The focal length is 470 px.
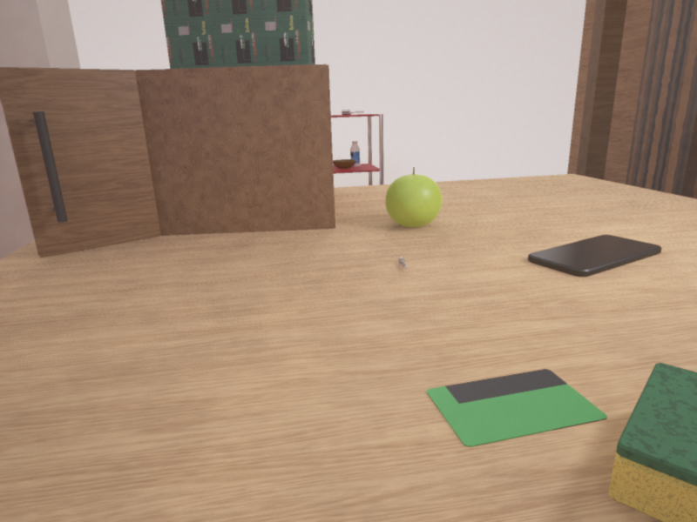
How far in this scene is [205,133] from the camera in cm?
64.3

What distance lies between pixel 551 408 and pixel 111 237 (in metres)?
0.577

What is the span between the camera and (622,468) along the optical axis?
199 millimetres

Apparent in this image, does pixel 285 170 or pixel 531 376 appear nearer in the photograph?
pixel 531 376

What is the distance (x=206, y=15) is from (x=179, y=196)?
0.266 meters

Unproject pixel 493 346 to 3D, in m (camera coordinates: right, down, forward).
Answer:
(0.104, 0.062, 0.341)

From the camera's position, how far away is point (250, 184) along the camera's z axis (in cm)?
66.6

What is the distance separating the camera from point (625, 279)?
45.9 cm

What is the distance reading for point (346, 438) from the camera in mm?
251

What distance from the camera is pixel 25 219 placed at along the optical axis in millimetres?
1550

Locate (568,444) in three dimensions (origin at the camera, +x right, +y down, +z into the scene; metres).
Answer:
(0.112, 0.093, 0.242)

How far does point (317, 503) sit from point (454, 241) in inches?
17.49

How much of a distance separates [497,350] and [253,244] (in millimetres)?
376

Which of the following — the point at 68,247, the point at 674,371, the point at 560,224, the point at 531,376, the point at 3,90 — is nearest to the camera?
the point at 674,371

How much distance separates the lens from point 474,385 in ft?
0.961

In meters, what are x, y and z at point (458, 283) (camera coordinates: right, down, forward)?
(0.108, 0.022, 0.465)

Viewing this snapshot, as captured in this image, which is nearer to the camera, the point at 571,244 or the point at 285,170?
the point at 571,244

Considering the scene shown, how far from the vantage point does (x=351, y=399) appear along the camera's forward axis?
284mm

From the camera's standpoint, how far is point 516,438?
0.811 feet

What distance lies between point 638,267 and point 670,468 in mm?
359

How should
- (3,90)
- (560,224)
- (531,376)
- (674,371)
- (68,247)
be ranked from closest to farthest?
(674,371)
(531,376)
(3,90)
(68,247)
(560,224)

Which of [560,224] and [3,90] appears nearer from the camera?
[3,90]

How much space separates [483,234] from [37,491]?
54.6cm
